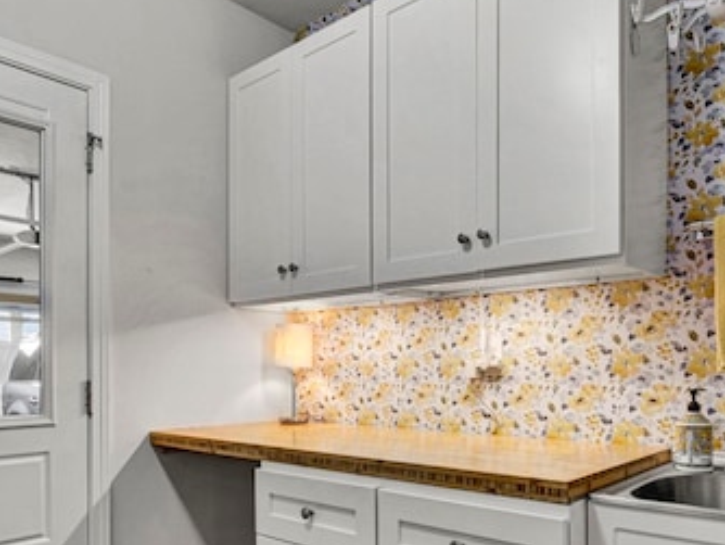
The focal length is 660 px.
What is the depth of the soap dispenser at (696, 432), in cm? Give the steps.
Edges: (693, 387), (693, 467)
True span ≈ 21.3 cm
Span in the image = 467 - 387 = 80 px
Depth = focal length × true span / span in the image = 660 × 21.3 / 80 = 175.7 cm
